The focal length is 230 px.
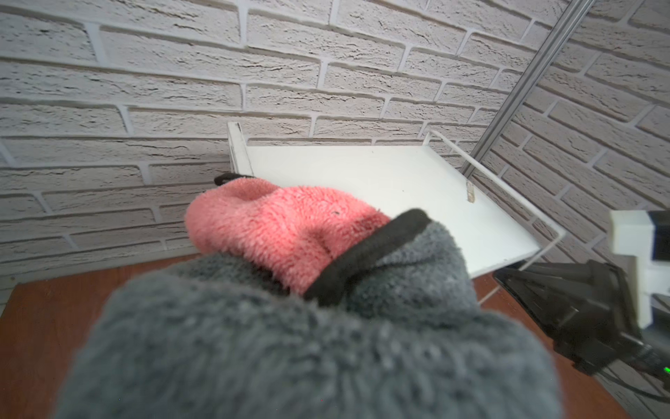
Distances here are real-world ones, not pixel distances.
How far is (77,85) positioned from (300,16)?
1.055 feet

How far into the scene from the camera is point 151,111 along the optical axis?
1.201 feet

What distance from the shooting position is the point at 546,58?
0.57 metres

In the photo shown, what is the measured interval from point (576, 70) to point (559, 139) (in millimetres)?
148

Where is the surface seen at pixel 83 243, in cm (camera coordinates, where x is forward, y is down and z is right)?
(45.8, 5.2, -48.2)

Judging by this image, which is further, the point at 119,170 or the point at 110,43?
the point at 119,170

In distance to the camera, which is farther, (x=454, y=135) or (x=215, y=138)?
(x=454, y=135)

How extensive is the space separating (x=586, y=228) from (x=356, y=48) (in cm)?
68.1

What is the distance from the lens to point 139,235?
1.626ft

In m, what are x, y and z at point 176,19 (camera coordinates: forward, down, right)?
(0.311, -0.243, -0.204)

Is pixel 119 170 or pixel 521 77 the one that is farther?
pixel 521 77

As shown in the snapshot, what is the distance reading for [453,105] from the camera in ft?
1.91

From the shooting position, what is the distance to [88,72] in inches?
12.16

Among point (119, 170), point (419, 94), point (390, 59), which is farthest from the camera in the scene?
point (419, 94)

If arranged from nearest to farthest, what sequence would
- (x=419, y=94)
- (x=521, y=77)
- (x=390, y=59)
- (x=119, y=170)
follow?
1. (x=119, y=170)
2. (x=390, y=59)
3. (x=419, y=94)
4. (x=521, y=77)

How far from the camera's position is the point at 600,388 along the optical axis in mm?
548

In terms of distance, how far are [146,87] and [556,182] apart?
0.91 meters

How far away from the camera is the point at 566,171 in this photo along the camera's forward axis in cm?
59.5

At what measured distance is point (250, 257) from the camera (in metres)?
0.07

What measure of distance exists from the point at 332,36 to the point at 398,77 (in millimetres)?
165

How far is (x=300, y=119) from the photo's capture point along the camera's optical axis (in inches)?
18.76

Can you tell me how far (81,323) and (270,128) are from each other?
1.508ft

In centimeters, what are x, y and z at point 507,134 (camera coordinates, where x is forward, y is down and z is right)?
(69.6, -22.2, 52.8)
